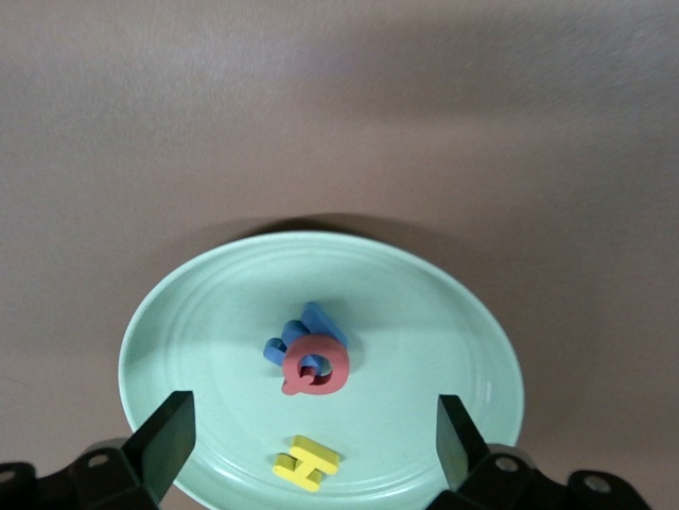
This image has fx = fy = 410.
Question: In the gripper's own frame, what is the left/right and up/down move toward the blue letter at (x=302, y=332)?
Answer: Move the gripper 0.9cm to the left and 2.3cm up.

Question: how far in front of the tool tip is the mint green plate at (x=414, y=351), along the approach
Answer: It's 5.0cm.

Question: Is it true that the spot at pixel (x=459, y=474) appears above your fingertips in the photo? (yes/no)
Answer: No.

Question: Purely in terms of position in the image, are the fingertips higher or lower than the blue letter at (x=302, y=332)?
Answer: The fingertips are lower in the image.

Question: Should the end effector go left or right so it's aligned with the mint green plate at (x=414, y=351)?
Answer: From what I can see, right.

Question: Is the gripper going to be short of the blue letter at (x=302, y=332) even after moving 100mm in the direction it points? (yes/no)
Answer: no

